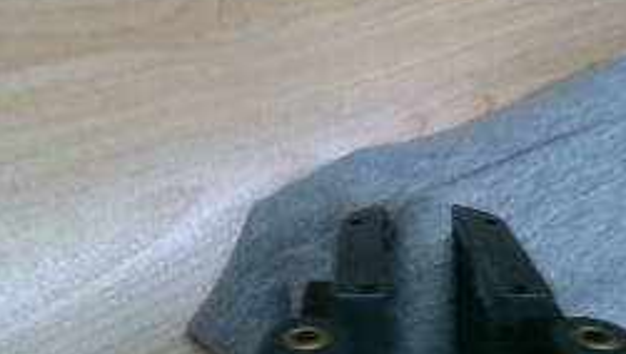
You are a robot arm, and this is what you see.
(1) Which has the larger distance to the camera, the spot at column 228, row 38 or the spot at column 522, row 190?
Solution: The spot at column 228, row 38
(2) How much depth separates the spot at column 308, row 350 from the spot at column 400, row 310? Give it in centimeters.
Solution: 2.7 centimetres
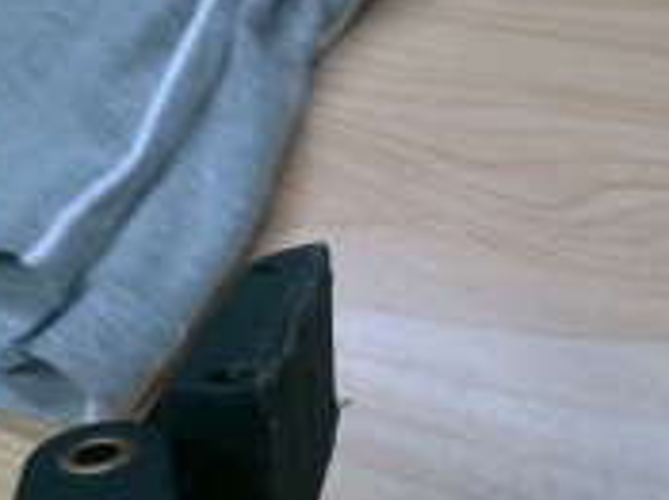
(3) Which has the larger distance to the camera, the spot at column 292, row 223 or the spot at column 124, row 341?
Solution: The spot at column 292, row 223
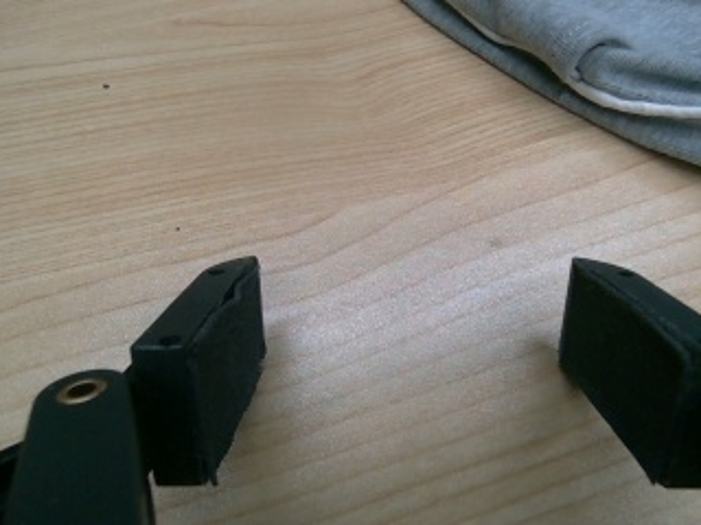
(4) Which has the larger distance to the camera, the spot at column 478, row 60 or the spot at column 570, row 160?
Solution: The spot at column 478, row 60
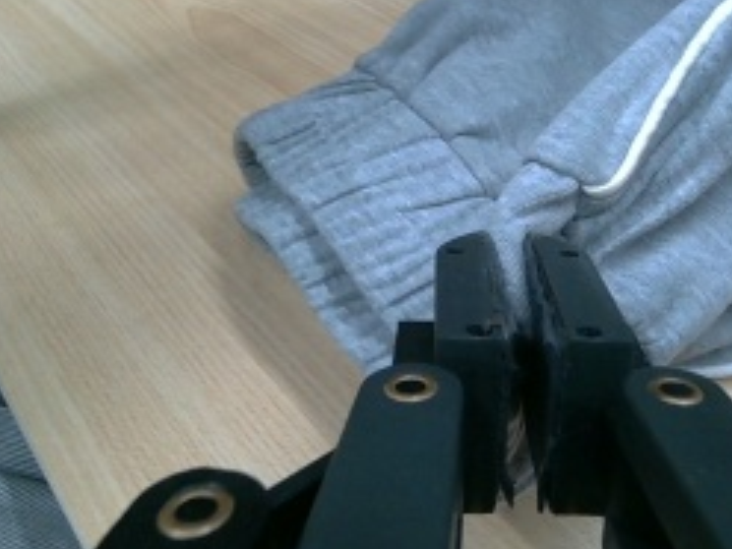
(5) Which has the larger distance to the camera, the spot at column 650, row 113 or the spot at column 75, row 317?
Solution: The spot at column 75, row 317
